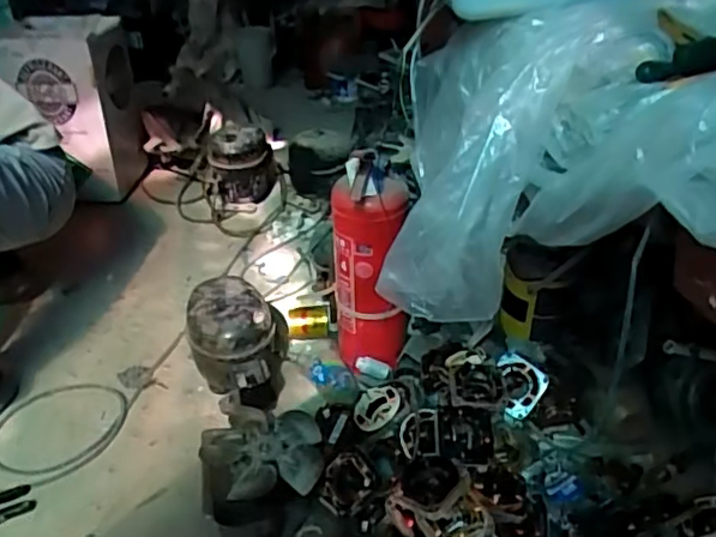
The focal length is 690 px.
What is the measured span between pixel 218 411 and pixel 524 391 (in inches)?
20.34

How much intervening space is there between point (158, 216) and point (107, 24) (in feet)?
1.478

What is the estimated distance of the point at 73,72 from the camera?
149.7cm

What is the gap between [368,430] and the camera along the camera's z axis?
101.7cm

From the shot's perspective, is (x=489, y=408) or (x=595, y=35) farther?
(x=489, y=408)

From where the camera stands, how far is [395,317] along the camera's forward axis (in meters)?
1.194

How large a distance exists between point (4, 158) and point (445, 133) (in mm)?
686

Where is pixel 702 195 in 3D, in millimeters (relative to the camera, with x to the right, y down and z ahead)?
(239, -50, 472)

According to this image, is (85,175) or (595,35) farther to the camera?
(85,175)

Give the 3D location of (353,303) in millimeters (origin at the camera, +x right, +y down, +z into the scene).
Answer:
(-8, 61, 1176)

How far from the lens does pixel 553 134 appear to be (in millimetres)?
643

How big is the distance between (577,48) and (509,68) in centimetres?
7.0

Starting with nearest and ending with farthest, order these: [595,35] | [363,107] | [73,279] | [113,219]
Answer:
[595,35], [73,279], [113,219], [363,107]

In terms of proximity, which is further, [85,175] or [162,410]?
[85,175]

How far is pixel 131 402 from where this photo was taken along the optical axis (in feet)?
3.974

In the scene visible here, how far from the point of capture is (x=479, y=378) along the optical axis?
1.030 m

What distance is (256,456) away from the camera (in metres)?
1.021

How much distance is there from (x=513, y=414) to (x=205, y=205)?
99.5cm

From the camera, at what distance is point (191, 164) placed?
69.18 inches

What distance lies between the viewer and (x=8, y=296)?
135.1 cm

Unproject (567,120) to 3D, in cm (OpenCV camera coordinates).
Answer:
(19.2, -13.6, 62.6)

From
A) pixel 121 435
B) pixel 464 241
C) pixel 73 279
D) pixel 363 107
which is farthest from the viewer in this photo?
pixel 363 107

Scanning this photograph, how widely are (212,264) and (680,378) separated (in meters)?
0.981
